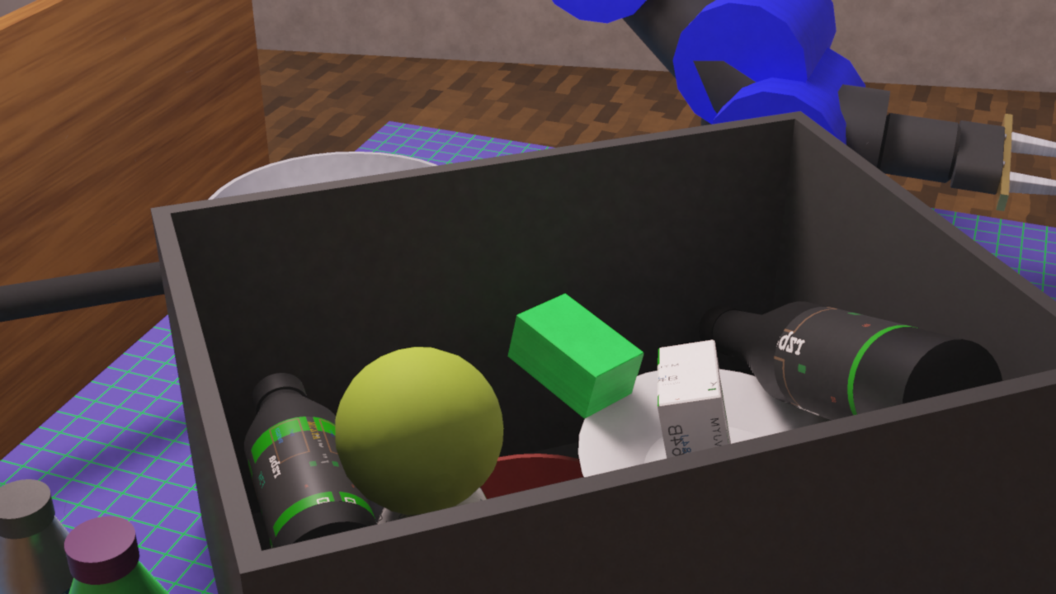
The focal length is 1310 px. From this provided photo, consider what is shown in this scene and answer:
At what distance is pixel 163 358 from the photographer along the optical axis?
38.51 inches

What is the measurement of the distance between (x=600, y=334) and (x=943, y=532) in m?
0.226

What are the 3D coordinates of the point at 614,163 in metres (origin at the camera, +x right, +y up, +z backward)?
(0.052, 0.080, -0.787)

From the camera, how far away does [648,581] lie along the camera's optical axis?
1.788ft

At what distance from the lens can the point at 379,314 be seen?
783 mm

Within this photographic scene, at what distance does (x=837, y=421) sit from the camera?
0.548m

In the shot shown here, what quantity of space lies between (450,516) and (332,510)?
0.519ft

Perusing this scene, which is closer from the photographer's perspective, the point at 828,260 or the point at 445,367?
the point at 445,367

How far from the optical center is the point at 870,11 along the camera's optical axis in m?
3.547

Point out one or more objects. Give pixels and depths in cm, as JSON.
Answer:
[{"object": "block", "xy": [575, 355], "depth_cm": 72.4}]

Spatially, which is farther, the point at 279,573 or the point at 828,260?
the point at 828,260

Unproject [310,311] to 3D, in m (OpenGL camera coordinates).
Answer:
(-0.127, -0.008, -0.765)

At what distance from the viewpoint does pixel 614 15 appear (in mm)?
998

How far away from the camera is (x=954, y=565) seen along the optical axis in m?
0.612

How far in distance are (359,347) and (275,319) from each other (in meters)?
0.057

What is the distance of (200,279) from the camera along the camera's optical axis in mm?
731

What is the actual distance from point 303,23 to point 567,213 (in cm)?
316.1

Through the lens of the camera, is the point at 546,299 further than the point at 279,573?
Yes
